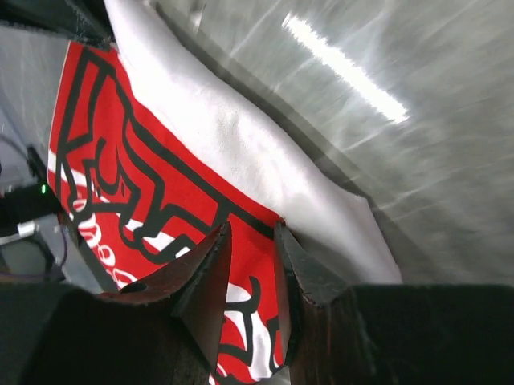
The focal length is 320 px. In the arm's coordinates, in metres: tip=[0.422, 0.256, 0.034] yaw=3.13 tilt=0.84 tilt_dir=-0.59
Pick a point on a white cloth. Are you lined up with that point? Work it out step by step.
White cloth: pixel (227, 132)
Where the gripper would land, going straight down: (258, 226)
Error right in the picture ≈ -0.017 m
Error up in the picture ≈ 0.044 m
Picture right, in the arm's axes = (cos(yaw), sin(yaw)) = (cos(3.13), sin(3.13)) = (-1.000, 0.012)
Picture up, in the arm's axes = (-sin(yaw), cos(yaw)) = (-0.012, -1.000)
Move = error right × picture right + error up × picture up = -0.017 × (-1.000, 0.012) + 0.044 × (-0.012, -1.000) = (0.016, -0.044) m
Target = tip + move = (0.422, 0.256) + (0.016, -0.044) = (0.438, 0.212) m
Distance to move = √(0.016² + (-0.044)²) = 0.047 m
Lined up (within 0.02 m)? 0.047 ≥ 0.02, so no
